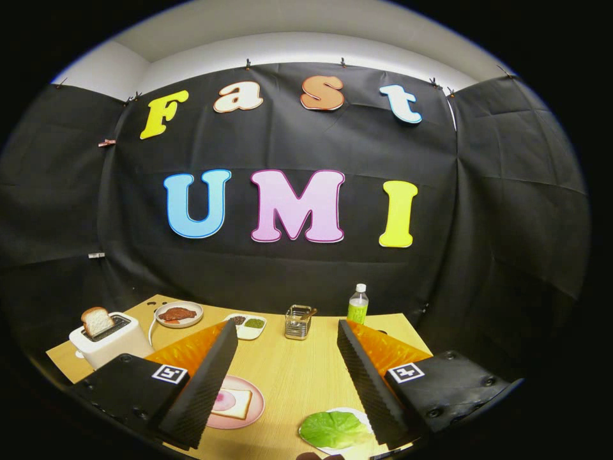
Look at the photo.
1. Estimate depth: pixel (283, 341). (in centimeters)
Roughly 56.9 cm from the viewpoint.
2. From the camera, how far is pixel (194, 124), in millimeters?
Depth: 767 mm.
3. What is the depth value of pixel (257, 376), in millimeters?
Estimated at 389 mm.
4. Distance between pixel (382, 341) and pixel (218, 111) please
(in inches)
approx 42.3 in
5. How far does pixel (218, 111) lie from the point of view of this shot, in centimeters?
It's about 76.8 cm away.
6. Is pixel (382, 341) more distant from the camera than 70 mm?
Yes
